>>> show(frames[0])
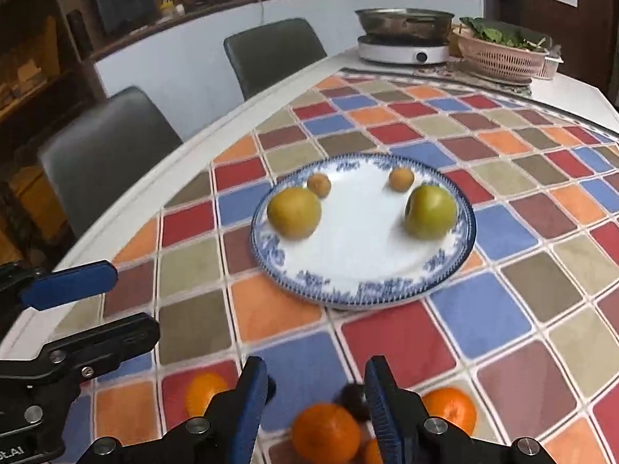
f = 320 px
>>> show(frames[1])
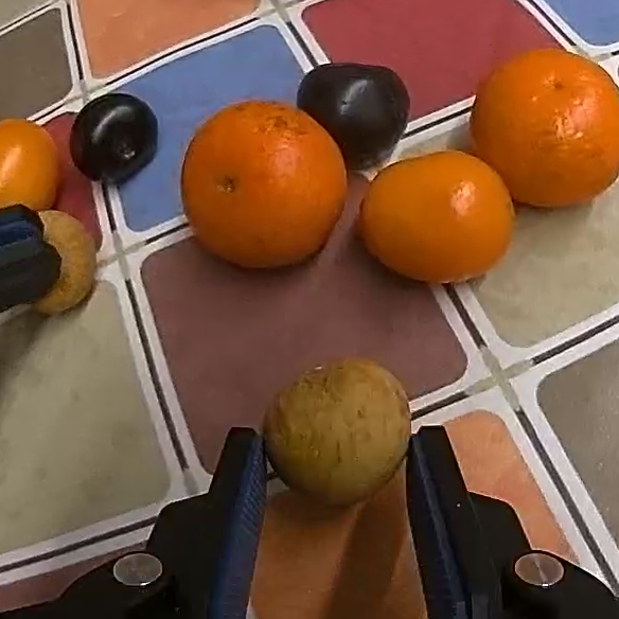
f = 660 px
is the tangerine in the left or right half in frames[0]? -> left
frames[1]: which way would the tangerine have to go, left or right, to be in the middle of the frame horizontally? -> left
